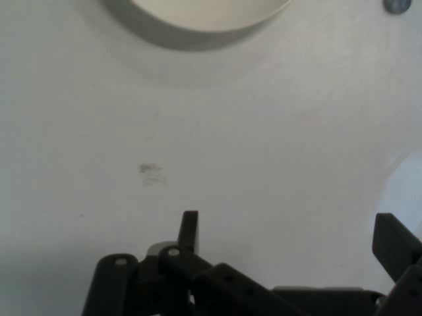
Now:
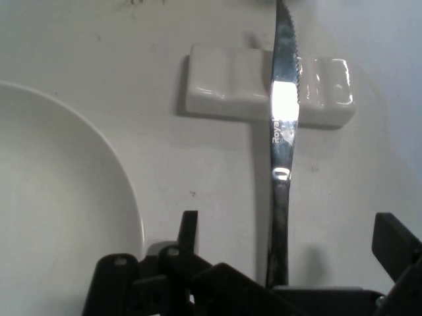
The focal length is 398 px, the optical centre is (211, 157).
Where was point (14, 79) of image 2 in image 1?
out of view
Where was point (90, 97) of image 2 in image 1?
out of view
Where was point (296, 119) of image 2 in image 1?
out of view
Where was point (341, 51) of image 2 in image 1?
out of view
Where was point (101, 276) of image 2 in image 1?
on the gripper
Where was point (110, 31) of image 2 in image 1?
out of view
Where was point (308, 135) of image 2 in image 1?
out of view
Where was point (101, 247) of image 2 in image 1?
out of view
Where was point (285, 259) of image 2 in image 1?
out of view
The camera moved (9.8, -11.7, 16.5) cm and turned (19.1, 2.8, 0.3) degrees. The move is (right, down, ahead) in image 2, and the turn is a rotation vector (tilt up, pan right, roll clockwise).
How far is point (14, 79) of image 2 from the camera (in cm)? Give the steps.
Match in image 1: out of view, so can't triangulate
Depth ≈ 24.2 cm
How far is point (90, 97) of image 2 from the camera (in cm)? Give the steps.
Match in image 1: out of view, so can't triangulate
Depth ≈ 24.5 cm
